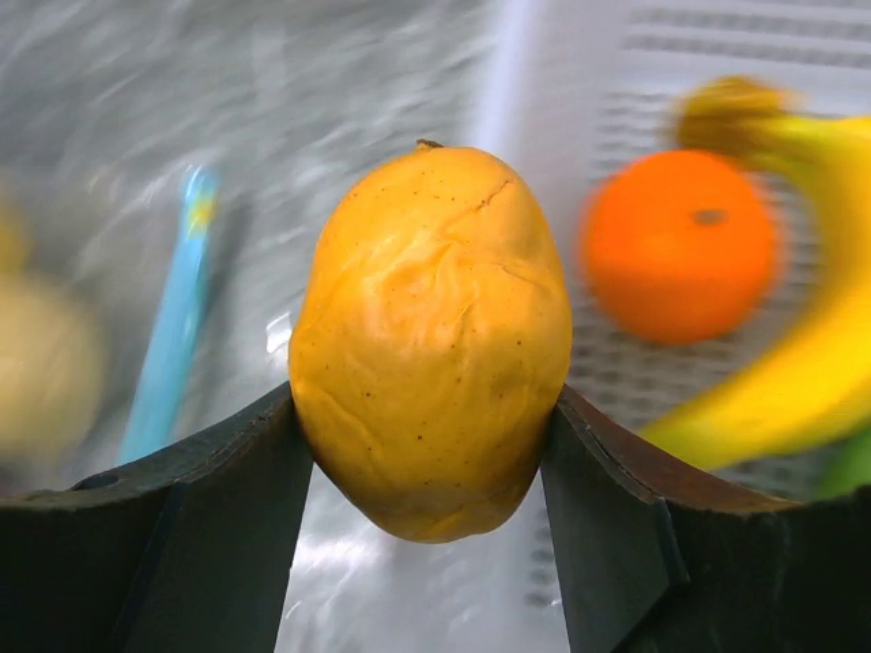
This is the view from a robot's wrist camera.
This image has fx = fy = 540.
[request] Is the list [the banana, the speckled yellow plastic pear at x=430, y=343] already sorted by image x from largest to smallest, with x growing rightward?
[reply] Yes
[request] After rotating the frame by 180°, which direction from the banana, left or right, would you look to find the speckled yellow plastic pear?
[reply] Right
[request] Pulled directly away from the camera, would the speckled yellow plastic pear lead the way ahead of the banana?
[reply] No
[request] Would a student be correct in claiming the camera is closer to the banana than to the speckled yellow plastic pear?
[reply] No
